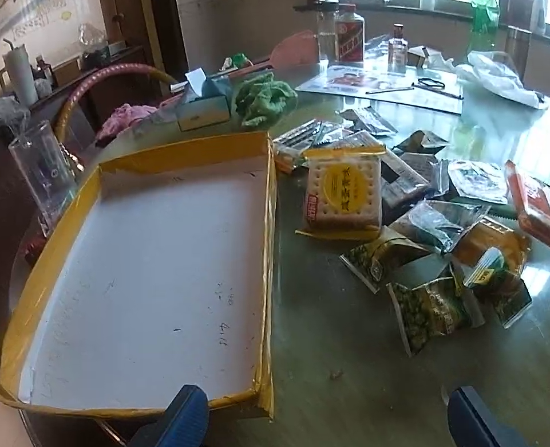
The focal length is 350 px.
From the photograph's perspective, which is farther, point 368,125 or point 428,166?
point 368,125

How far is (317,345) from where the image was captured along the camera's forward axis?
0.269 m

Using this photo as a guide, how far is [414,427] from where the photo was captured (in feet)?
0.666

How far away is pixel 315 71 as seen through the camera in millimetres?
796

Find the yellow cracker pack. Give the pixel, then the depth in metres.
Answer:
[342,188], 0.321 metres

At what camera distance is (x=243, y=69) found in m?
0.846

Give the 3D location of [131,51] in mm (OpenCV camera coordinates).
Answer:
(-726, -878, 1510)

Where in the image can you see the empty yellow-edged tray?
(264, 262)

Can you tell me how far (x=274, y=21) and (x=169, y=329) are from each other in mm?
1887

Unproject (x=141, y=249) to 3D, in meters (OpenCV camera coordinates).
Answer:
(-0.135, 0.021, 0.339)

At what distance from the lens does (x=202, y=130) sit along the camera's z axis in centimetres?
56.4

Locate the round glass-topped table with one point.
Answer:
(390,423)

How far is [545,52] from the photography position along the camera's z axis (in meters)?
1.131

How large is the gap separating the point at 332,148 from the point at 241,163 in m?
0.119

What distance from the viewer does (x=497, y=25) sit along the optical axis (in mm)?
719

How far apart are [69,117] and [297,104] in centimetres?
109.6

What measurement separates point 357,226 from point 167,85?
168.8 cm

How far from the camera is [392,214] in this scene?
320 millimetres

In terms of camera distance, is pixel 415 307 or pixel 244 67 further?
pixel 244 67

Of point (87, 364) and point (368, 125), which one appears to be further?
point (368, 125)
